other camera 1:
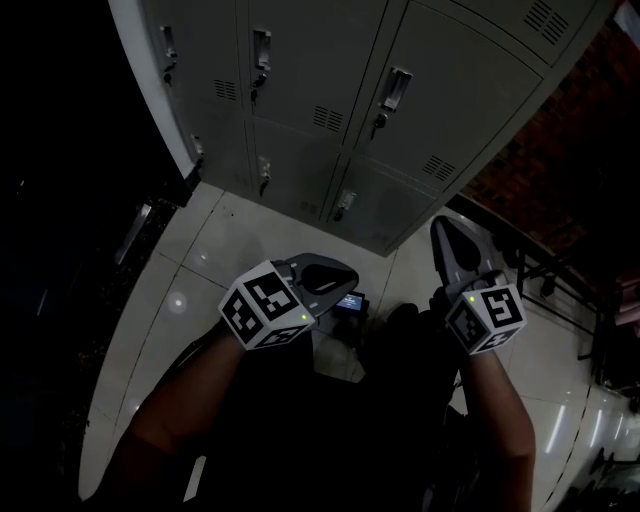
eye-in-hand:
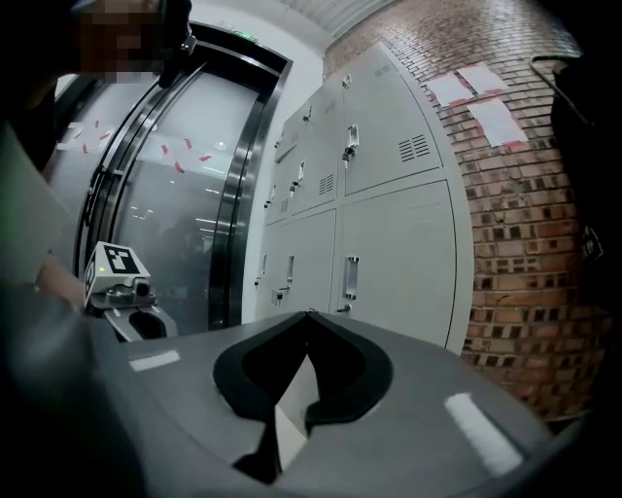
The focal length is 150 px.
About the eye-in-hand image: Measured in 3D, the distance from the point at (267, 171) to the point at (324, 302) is 87.8cm.
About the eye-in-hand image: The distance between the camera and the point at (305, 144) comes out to 64.1cm.
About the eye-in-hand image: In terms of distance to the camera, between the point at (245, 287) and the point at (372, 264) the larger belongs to the point at (245, 287).
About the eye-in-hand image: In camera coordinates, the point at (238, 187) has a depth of 93.7cm.
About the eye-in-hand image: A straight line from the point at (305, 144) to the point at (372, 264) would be 65.4cm long.
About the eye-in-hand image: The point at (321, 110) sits 58.8cm from the camera.
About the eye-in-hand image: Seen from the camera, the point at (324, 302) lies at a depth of 41.2cm.
